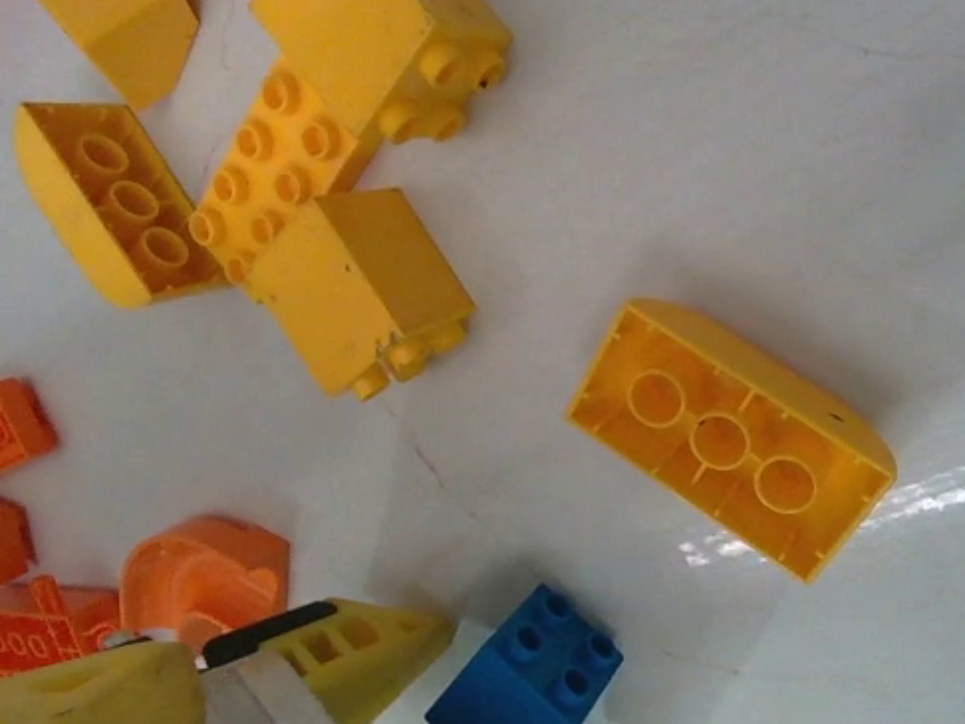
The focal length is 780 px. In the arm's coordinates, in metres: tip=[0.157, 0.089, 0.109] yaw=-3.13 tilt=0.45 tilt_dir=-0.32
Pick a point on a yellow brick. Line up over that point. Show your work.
Yellow brick: pixel (370, 10)
Going straight down, the gripper lands at: (742, 462)
Error right in the image ≈ -0.077 m
Error up in the image ≈ 0.088 m
Image right, in the arm's axes = (cos(yaw), sin(yaw)) = (cos(-3.13), sin(-3.13)) = (-1.000, -0.012)
Image up, in the arm's axes = (-sin(yaw), cos(yaw)) = (0.012, -1.000)
Move = error right × image right + error up × image up = -0.077 × (-1.000, -0.012) + 0.088 × (0.012, -1.000) = (0.078, -0.087) m
Target = tip + move = (0.157, 0.089) + (0.078, -0.087) = (0.235, 0.002) m
Distance to move = √(0.078² + (-0.087)²) = 0.117 m
Lined up before the move (within 0.02 m)? 0.117 ≥ 0.02, so no
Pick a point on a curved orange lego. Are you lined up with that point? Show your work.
Curved orange lego: pixel (203, 580)
Going straight down, the gripper lands at: (742, 462)
Error right in the image ≈ -0.191 m
Error up in the image ≈ -0.085 m
Image right, in the arm's axes = (cos(yaw), sin(yaw)) = (cos(-3.13), sin(-3.13)) = (-1.000, -0.012)
Image up, in the arm's axes = (-sin(yaw), cos(yaw)) = (0.012, -1.000)
Move = error right × image right + error up × image up = -0.191 × (-1.000, -0.012) + (-0.085) × (0.012, -1.000) = (0.190, 0.087) m
Target = tip + move = (0.157, 0.089) + (0.190, 0.087) = (0.347, 0.176) m
Distance to move = √(0.190² + 0.087²) = 0.209 m
Lined up (within 0.02 m)? 0.209 ≥ 0.02, so no
